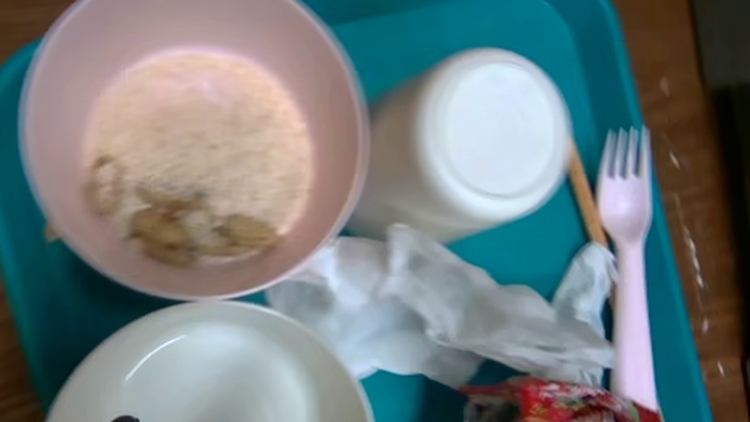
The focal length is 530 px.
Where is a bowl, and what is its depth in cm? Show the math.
Pixel: (161, 10)
Opposite edges: (21, 133), (367, 133)
Apparent size = 367 - 21 = 346 px
True size ≈ 11.8 cm
Distance from the camera = focal length × true size / apparent size = 530 × 11.8 / 346 = 18.1 cm
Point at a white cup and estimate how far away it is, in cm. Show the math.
Pixel: (472, 126)
Opposite edges: (371, 140), (569, 150)
Apparent size = √((569 - 371)² + (150 - 140)²) = 198 px
True size ≈ 6.7 cm
Distance from the camera = focal length × true size / apparent size = 530 × 6.7 / 198 = 17.9 cm
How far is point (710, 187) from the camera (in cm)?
28.8
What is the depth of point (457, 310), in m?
0.204
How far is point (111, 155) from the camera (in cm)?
21.0
